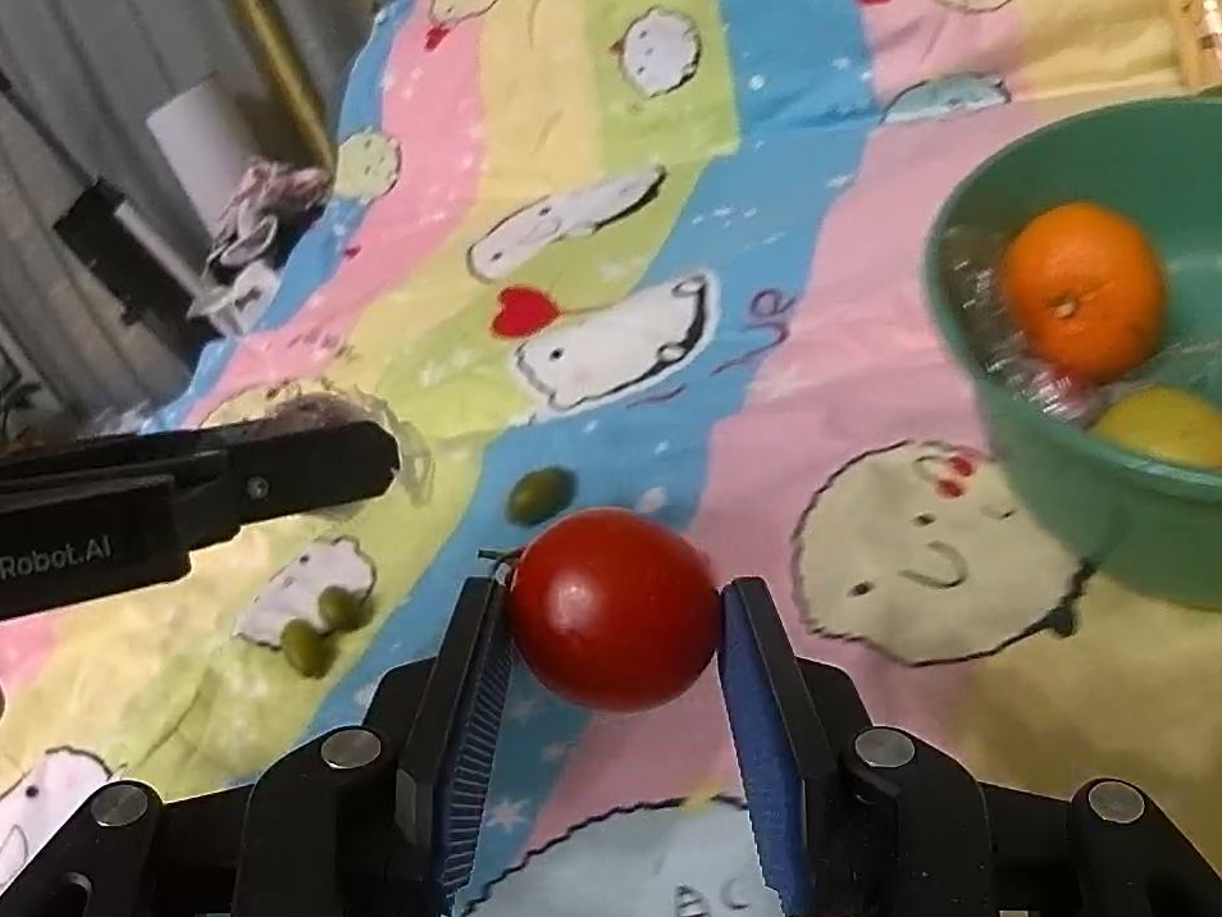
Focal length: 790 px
If you trim the photo inward from its left edge, which gets cut off first, the yellow fruit at <1170, 424> or the red tomato at <615, 603>? Answer: The red tomato
With fake shallow focus locked on the nearest part of the scene, which of the orange at <1084, 286> or the red tomato at <615, 603> would look softer? Answer: The orange
For someone facing the camera, would it be right to tell them the orange at <1084, 286> is on their left compared to the red tomato at <615, 603>? Answer: Yes
If the red tomato at <615, 603> and the orange at <1084, 286> were towed in a line straight toward the camera, would the orange at <1084, 286> be in front? Answer: No
Would the orange at <1084, 286> mostly fit inside a crop of the image's right half? Answer: Yes
